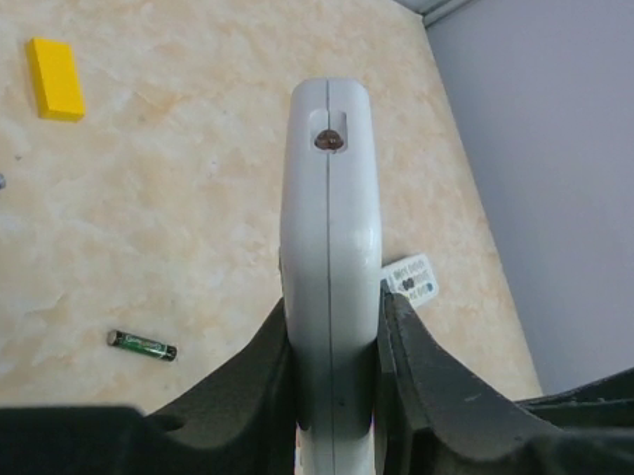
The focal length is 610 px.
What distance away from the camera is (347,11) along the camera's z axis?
0.736 m

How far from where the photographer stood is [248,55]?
1.833 feet

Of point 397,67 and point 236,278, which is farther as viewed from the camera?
point 397,67

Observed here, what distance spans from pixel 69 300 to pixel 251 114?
0.811 ft

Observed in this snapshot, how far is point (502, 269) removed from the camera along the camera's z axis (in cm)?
88.7

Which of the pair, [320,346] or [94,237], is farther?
[94,237]

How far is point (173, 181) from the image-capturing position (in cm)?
44.3

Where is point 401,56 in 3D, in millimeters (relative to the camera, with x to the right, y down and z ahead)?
(116, -246, 814)

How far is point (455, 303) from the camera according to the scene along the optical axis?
2.309 ft

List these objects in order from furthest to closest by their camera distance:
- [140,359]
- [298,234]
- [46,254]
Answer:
1. [140,359]
2. [46,254]
3. [298,234]

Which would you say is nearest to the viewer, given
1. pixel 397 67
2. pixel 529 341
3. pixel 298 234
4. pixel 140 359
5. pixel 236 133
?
pixel 298 234

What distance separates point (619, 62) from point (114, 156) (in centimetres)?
68.8

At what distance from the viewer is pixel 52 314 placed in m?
0.345

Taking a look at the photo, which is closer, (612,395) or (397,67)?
(612,395)

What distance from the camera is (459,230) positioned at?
2.546 ft

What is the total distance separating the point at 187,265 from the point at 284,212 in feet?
1.096

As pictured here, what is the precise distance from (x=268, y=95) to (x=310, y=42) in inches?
4.90

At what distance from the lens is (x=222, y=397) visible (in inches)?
3.53

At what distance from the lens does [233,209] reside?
18.85 inches

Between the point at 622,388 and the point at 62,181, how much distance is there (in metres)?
0.327

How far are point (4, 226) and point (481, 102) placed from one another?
29.25 inches

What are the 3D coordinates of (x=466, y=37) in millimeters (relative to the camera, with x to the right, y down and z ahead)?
(234, -314, 932)

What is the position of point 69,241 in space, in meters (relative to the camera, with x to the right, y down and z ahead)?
(-0.147, 0.002, 0.367)
